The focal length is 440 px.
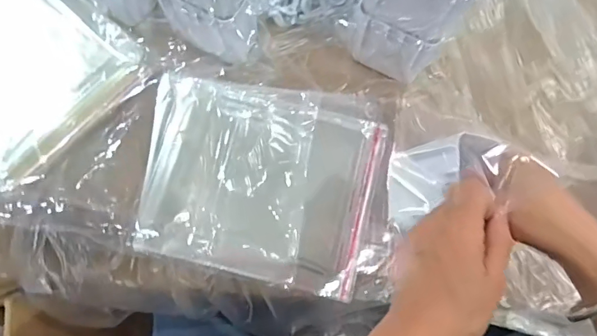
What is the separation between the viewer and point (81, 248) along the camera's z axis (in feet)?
1.528

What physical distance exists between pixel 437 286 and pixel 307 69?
12.84 inches

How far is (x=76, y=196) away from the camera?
1.568 ft

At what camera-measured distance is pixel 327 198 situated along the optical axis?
19.41 inches

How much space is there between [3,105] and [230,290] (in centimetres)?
33.7

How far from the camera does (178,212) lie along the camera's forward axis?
481mm

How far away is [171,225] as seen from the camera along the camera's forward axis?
1.568 feet

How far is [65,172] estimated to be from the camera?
48.6 centimetres

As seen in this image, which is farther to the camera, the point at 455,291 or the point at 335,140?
the point at 335,140

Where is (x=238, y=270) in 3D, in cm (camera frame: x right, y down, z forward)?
(-6.5, 11.1, 47.4)

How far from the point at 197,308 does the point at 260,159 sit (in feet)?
0.622

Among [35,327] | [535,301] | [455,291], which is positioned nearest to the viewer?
[455,291]

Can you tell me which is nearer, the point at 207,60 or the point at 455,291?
the point at 455,291

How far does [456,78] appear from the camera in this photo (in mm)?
547

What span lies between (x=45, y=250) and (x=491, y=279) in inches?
17.09

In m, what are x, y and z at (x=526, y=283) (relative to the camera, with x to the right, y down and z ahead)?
(0.243, 0.123, 0.469)

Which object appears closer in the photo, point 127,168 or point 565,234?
point 565,234

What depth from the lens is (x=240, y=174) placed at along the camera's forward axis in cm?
49.9

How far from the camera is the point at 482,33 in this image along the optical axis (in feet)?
1.686

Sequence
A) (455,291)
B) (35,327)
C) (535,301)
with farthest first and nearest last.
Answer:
(35,327) → (535,301) → (455,291)

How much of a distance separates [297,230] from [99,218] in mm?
214

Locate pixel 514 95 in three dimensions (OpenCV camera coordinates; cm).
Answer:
(25.1, -8.5, 51.0)

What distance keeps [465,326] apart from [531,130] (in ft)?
1.042
